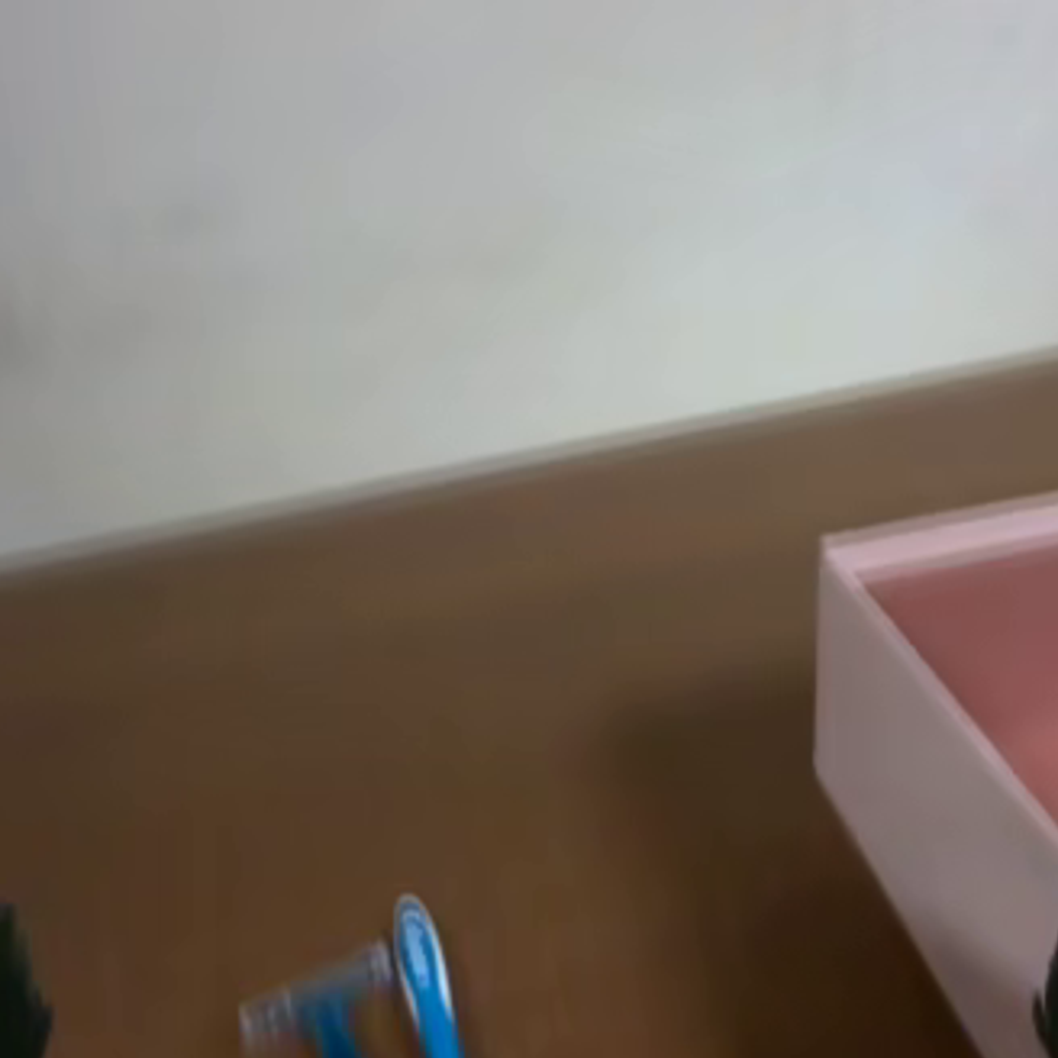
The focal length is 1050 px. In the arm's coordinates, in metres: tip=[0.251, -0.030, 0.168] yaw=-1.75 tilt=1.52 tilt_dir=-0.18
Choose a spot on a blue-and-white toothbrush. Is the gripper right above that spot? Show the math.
Blue-and-white toothbrush: at (414, 940)
Spot straight below the gripper: below the image
Gap right in the image ≈ -0.061 m
Gap up in the image ≈ 0.159 m
Image right, in the arm's axes = (cos(yaw), sin(yaw)) = (cos(-1.75), sin(-1.75)) = (-0.178, -0.984)
Image up, in the arm's axes = (-sin(yaw), cos(yaw)) = (0.984, -0.178)
Move = gap right × image right + gap up × image up = -0.061 × (-0.178, -0.984) + 0.159 × (0.984, -0.178) = (0.167, 0.032) m
Goal = tip + move = (0.251, -0.030) + (0.167, 0.032) = (0.418, 0.002) m
Length of the move = √(0.167² + 0.032²) = 0.170 m
Lined up (within 0.02 m)? 0.170 ≥ 0.02, so no
